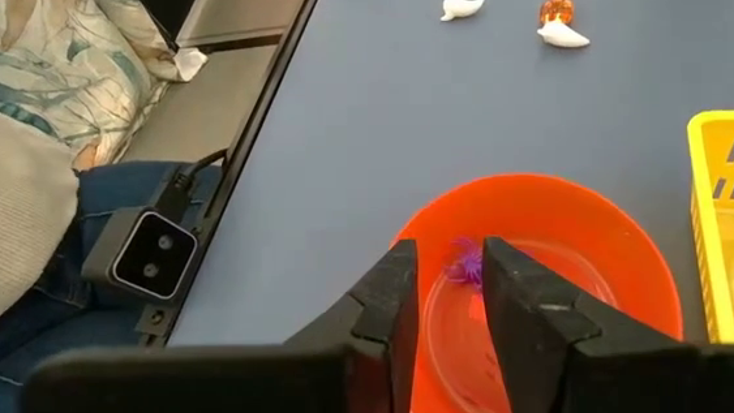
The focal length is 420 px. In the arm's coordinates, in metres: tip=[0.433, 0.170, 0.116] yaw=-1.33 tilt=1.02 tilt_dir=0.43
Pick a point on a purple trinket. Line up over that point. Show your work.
Purple trinket: pixel (464, 267)
Spot straight below the gripper: (498, 369)
Error right in the image ≈ -0.011 m
Error up in the image ≈ 0.048 m
Image right, in the arm's axes = (cos(yaw), sin(yaw)) = (cos(-1.33), sin(-1.33)) = (0.238, -0.971)
Image up, in the arm's axes = (-sin(yaw), cos(yaw)) = (0.971, 0.238)
Move = error right × image right + error up × image up = -0.011 × (0.238, -0.971) + 0.048 × (0.971, 0.238) = (0.044, 0.022) m
Goal = tip + move = (0.433, 0.170) + (0.044, 0.022) = (0.477, 0.192) m
Distance to move = √(0.044² + 0.022²) = 0.049 m
Lined up to begin with (within 0.02 m)? 0.049 ≥ 0.02, so no
